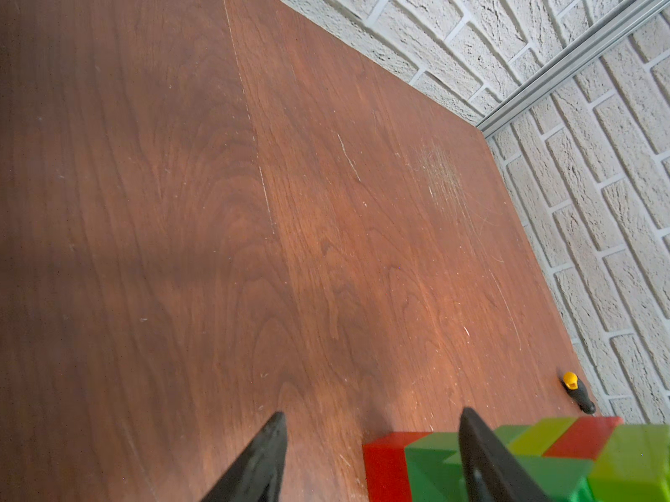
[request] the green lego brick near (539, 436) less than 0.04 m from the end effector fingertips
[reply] no
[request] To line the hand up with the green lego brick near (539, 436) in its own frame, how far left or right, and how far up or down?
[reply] right 0.074 m; down 0.037 m
